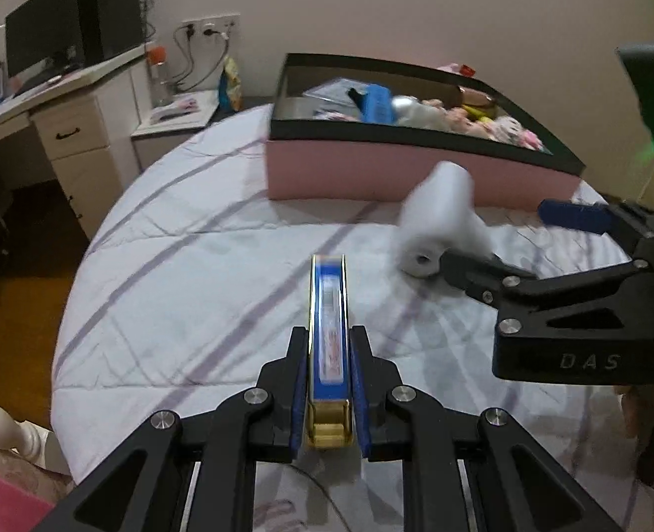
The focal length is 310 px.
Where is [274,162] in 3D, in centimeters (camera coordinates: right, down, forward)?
(-3.3, -6.6, 18.5)

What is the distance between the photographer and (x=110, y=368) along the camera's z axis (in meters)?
0.11

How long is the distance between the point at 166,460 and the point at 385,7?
4.610ft

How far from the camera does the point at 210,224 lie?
0.18 m

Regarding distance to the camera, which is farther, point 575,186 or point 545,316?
point 575,186

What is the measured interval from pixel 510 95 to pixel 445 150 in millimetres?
1561

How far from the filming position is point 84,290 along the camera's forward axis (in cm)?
14.0

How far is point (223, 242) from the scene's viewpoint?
173 millimetres

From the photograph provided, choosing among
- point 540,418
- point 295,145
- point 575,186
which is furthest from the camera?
point 575,186

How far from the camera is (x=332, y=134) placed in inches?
6.90

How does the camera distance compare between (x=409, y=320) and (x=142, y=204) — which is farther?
(x=142, y=204)

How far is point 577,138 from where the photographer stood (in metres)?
1.37

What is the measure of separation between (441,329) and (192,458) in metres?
0.13

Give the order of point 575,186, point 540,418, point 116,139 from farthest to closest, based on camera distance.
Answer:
point 116,139, point 575,186, point 540,418

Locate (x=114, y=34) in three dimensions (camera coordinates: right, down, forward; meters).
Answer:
(-0.735, -0.791, 0.628)

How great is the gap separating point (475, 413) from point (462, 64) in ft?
4.92

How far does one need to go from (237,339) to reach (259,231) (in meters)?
0.07

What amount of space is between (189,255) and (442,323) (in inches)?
5.65

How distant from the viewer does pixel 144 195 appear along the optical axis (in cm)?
19.8

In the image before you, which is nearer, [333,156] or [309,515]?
[309,515]

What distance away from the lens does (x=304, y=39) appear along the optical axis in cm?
99.6

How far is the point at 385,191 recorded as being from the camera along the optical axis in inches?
8.18

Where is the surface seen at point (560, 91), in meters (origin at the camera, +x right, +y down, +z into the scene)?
(1.325, -0.968, 1.144)
